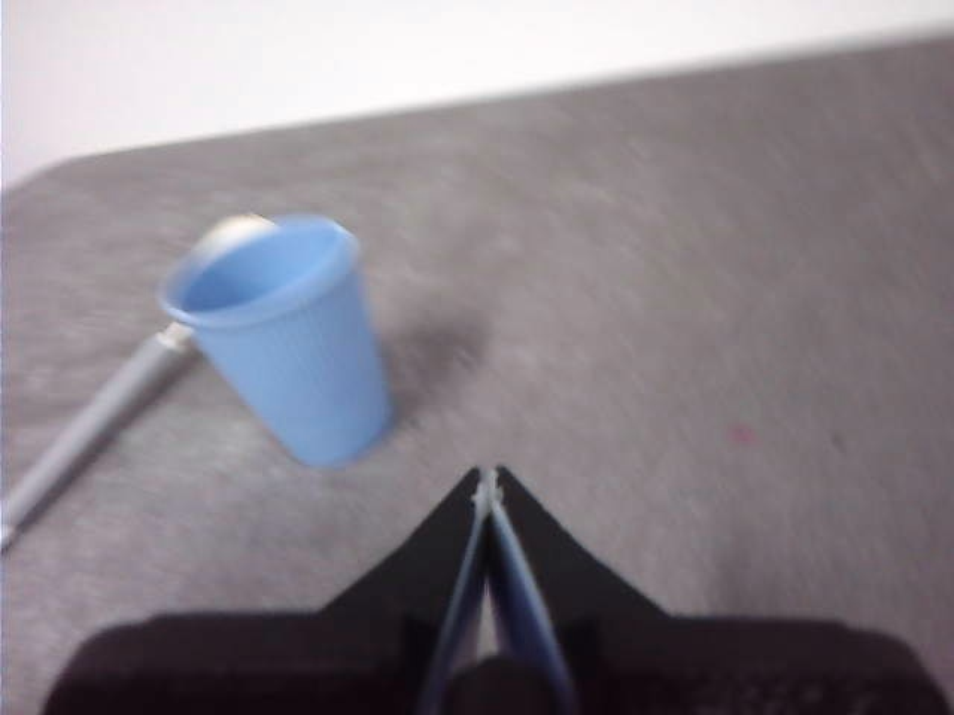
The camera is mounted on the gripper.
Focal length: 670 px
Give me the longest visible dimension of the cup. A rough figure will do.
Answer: 4 inches
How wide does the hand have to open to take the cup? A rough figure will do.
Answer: 3 inches
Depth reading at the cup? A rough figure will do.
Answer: 10 inches
